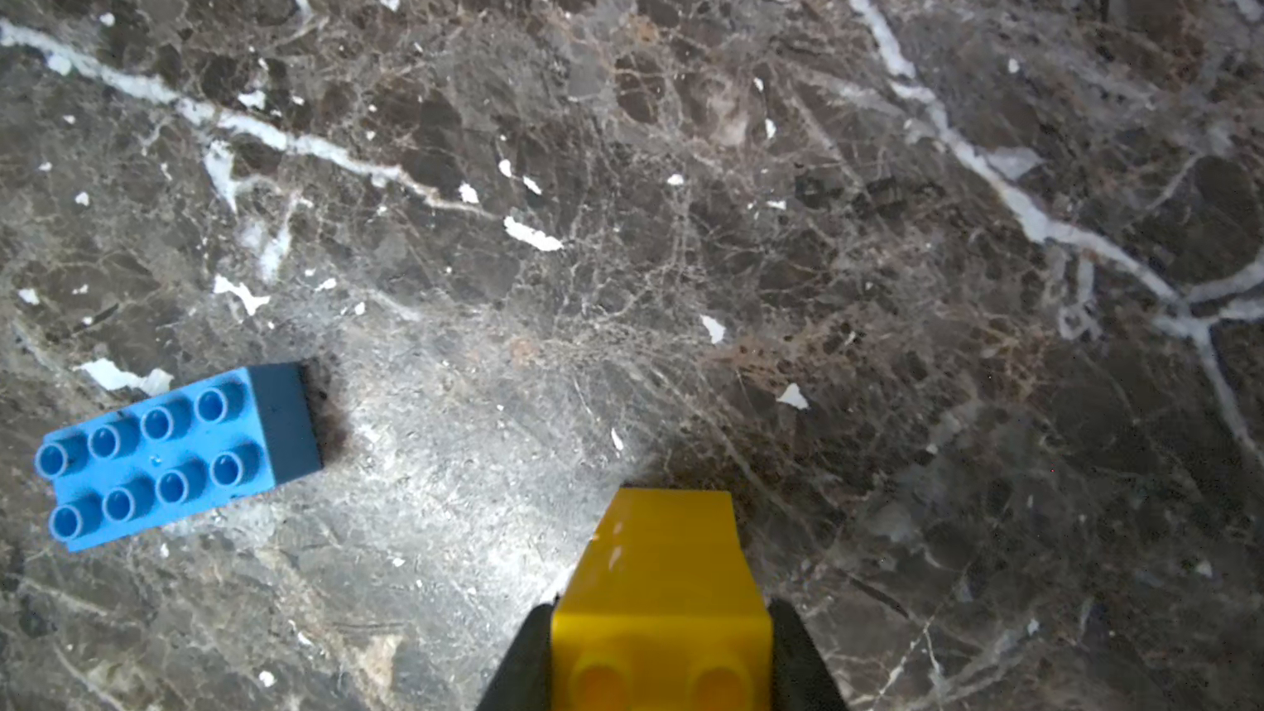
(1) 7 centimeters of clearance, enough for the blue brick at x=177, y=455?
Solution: yes
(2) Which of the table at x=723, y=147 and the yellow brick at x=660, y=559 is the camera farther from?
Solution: It would be the table.
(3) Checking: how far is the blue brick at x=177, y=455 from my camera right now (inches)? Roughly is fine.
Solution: Roughly 6 inches.
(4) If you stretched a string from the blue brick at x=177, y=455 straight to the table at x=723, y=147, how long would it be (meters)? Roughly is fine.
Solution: I get 0.17 meters.
